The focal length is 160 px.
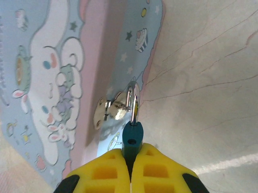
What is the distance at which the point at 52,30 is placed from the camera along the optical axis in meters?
0.095

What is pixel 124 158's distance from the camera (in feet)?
0.255

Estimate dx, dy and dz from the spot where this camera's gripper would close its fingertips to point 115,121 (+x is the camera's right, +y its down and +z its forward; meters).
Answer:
(-0.010, -0.017, 0.026)

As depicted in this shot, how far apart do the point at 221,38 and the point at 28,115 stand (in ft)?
0.541

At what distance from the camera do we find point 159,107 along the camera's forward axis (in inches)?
5.90

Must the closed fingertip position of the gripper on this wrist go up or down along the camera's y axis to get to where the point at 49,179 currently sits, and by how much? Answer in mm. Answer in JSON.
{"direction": "down", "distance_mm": 38}

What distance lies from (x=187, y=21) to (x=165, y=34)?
0.019m

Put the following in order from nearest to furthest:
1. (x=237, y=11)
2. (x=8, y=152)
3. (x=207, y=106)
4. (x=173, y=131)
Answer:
(x=237, y=11) < (x=207, y=106) < (x=173, y=131) < (x=8, y=152)

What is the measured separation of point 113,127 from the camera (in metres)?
0.120

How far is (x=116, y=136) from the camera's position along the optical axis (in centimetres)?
13.1

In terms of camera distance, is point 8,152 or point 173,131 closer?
point 173,131

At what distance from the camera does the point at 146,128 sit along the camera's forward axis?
0.162 meters

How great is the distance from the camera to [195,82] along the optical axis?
128mm

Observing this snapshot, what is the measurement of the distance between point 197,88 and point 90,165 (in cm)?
10.1

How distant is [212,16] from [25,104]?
16.3 cm

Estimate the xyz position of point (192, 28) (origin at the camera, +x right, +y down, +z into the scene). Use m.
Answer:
(0.051, -0.053, 0.122)

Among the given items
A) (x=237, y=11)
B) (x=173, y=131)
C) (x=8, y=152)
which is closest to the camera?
(x=237, y=11)

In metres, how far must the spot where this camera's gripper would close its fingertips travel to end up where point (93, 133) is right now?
0.027

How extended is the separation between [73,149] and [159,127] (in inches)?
3.23

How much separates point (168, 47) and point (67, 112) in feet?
0.314

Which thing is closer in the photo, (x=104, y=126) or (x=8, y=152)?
(x=104, y=126)

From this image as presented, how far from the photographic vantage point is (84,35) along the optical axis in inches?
3.21

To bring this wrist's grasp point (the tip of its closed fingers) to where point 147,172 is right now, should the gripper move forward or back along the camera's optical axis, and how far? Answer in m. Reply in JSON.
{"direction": "back", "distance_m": 0.022}

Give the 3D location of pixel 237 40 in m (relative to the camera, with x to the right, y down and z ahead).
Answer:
(0.076, -0.039, 0.108)

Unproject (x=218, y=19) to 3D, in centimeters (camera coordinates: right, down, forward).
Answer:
(6.5, -5.5, 11.1)

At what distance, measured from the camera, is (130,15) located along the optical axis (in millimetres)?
88

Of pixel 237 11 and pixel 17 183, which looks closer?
pixel 237 11
